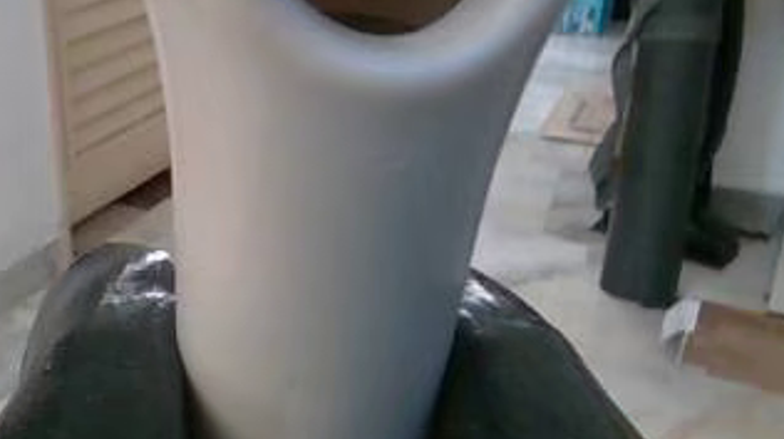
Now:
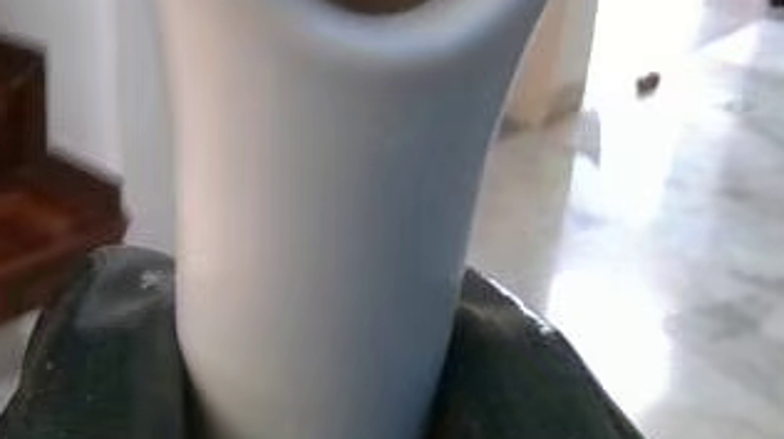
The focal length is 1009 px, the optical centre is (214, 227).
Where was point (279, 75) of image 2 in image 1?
moved
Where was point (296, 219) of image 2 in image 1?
moved
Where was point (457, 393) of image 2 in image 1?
on the gripper
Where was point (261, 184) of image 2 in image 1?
moved
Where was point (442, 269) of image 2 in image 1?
on the gripper
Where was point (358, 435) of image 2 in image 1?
on the gripper
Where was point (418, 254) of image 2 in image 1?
on the gripper
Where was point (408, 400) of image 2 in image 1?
on the gripper
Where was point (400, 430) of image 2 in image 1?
on the gripper
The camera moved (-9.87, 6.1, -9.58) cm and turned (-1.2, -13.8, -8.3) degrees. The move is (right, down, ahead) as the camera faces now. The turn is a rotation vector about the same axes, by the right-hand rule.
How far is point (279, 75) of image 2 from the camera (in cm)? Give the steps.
In image 1: it moved, so can't triangulate
Estimated depth ≈ 5.9 cm
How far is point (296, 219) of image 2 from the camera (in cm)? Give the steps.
In image 1: it moved, so can't triangulate
Estimated depth ≈ 6.3 cm
